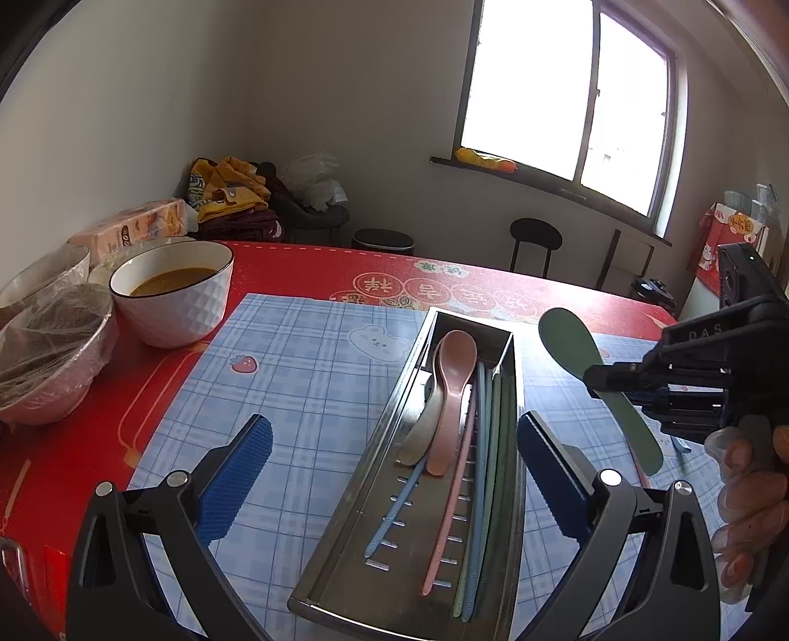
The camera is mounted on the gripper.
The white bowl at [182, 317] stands 67 mm high.
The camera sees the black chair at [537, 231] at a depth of 1152 mm.
